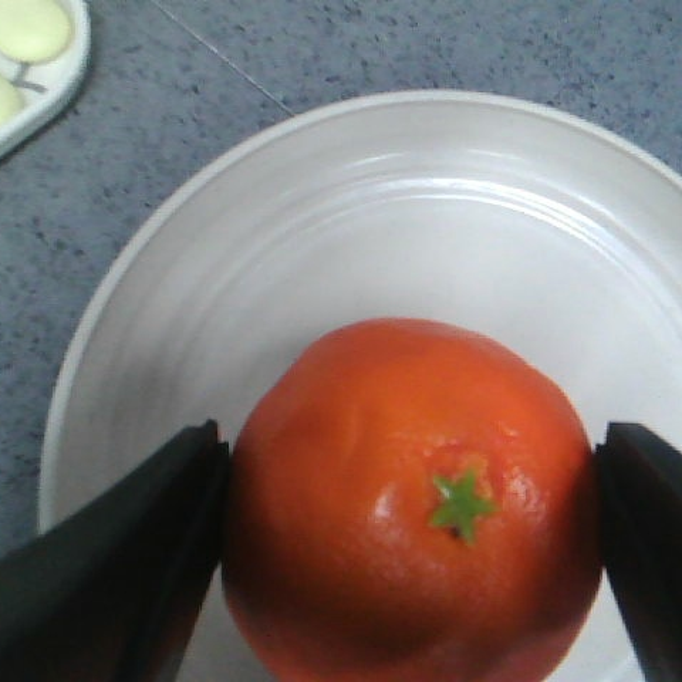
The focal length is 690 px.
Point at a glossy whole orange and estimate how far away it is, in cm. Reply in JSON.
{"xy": [412, 529], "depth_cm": 9.3}
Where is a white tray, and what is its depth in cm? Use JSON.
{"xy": [49, 84], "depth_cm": 19.9}
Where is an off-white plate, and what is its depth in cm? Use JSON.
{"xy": [498, 216], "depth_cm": 21.9}
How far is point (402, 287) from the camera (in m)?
0.211
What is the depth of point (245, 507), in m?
0.106
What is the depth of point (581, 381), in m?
0.213
